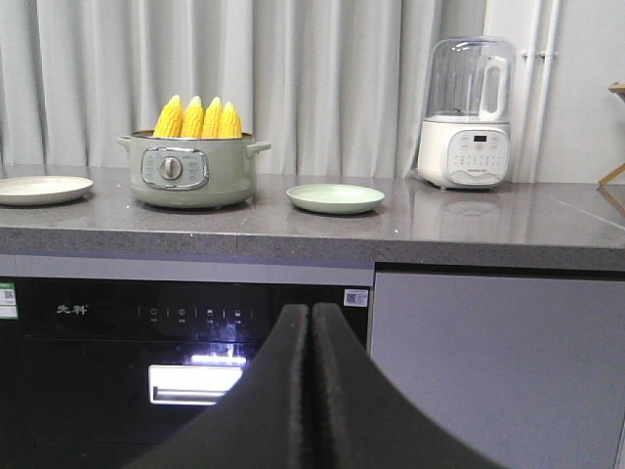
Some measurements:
Could you tell me how far apart pixel [383, 122] and pixel [242, 284] really are?
A. 1.59 m B. 0.33 m C. 0.73 m
C
Pixel [310, 135] is how far from the camera?
A. 1.38 m B. 14.40 m C. 3.02 m D. 6.59 m
A
Which has the lower depth value, pixel [97, 277] or pixel [383, 122]?
A. pixel [383, 122] B. pixel [97, 277]
B
distance camera pixel [599, 131]
A. 1.35 m B. 2.86 m
A
